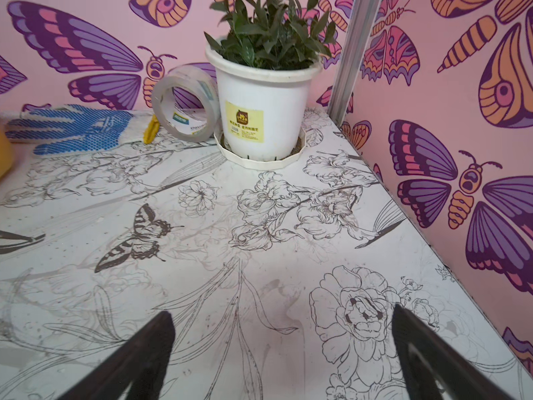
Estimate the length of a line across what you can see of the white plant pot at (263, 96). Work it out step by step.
Actual size ≈ 13.3 cm
Edges: (248, 158), (262, 69)
Size in pixels = √((262 − 248)² + (158 − 69)²) = 90 px
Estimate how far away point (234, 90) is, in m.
0.296
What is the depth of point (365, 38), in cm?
45.6
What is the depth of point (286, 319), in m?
0.224
